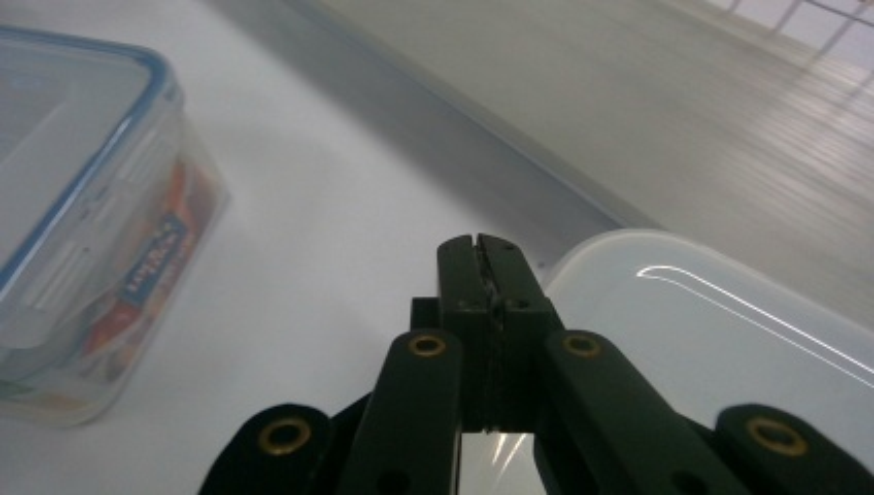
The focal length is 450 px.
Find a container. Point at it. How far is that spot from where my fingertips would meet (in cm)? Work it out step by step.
Where the fingertips would meet: at (471, 281), depth ≈ 11.2 cm
Container: at (93, 217), depth ≈ 12.7 cm
Forward = object depth - fingertip depth = 12.7 - 11.2 = 1.5 cm
Right of the fingertips ≈ -10.7 cm
Down from the fingertips ≈ -1.7 cm
Straight-line distance = √(forward² + right² + down²) = √(1.5² + (-10.7)² + (-1.7)²) = 10.9 cm
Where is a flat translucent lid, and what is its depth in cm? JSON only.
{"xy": [712, 341], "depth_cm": 16.5}
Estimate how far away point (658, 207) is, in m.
0.182
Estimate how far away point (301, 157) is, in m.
0.218
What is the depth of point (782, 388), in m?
0.156
